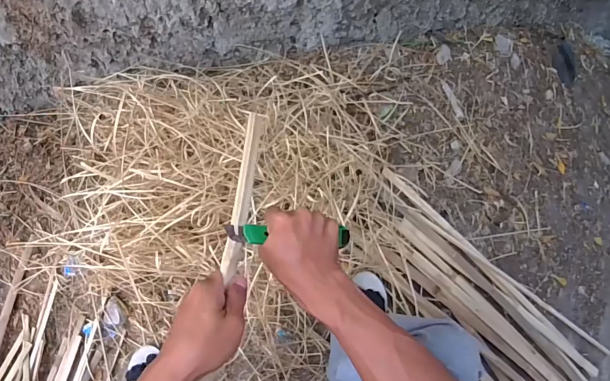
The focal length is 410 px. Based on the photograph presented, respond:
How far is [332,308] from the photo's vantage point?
0.409 metres

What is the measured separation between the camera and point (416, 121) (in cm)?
108.0

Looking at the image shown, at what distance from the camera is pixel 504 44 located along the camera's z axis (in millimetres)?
1212

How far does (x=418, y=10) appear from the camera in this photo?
1.060m

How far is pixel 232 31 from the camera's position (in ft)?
2.998

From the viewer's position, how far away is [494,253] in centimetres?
103.1

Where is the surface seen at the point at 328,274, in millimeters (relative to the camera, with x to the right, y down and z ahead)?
(27, 89, 428)

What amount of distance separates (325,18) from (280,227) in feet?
2.388

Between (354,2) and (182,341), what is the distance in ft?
2.962

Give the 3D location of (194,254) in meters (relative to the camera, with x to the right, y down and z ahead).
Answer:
(-0.212, 0.128, 0.762)

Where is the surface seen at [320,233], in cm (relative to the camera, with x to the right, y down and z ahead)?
(1.8, 4.7, 44.1)

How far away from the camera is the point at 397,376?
35.8cm

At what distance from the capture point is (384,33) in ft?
3.599

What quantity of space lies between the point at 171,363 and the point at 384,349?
0.202 m

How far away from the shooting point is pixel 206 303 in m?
0.354
